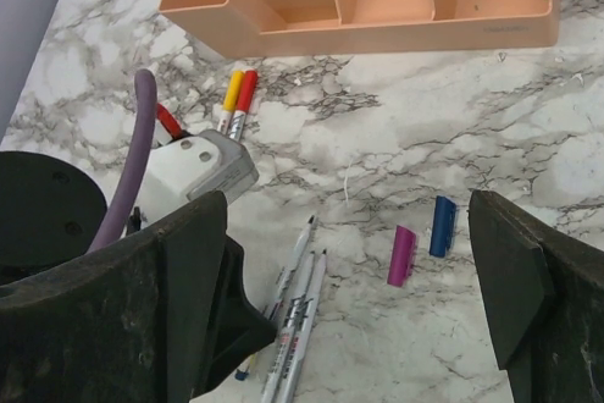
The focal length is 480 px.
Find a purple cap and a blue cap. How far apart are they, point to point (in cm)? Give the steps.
Purple cap: at (404, 249), depth ≈ 33.9 cm
Blue cap: at (444, 206), depth ≈ 33.6 cm
Gap across the image ≈ 4.1 cm
Depth gap = 33.9 − 33.6 = 0.3 cm
Distance = √(gap across the image² + depth gap²) = √(4.1² + 0.3²) = 4.1 cm
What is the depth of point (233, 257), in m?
0.280
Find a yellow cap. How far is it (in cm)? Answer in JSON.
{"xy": [233, 90], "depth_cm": 46.1}
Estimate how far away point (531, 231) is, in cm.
10.6
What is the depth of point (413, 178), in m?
0.363
